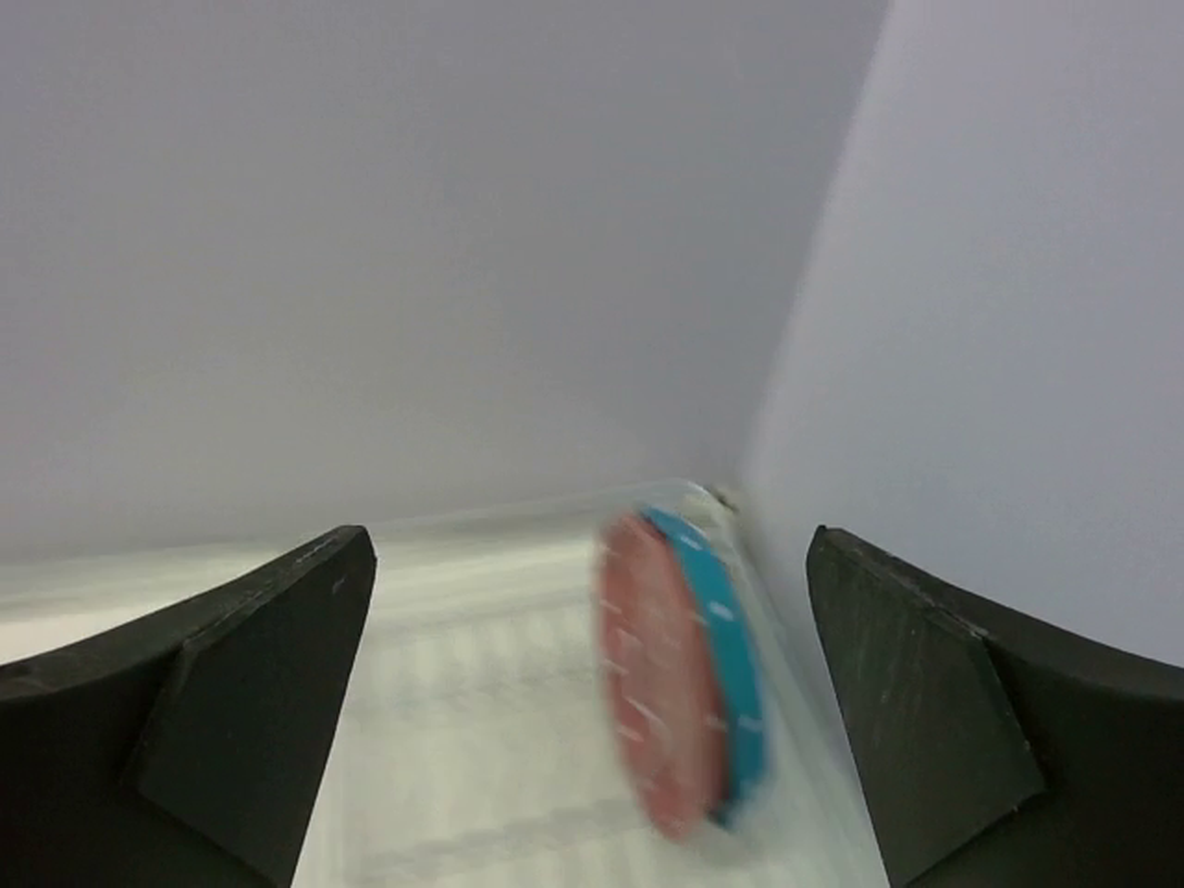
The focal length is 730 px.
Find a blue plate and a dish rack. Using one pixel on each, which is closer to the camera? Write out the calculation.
Blue plate: pixel (709, 581), depth ≈ 37.7 cm
Dish rack: pixel (474, 772), depth ≈ 48.4 cm
Comparison: 37.7 < 48.4
Answer: blue plate
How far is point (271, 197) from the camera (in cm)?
40.2
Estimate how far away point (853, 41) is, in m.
0.413
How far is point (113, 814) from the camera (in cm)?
7.1
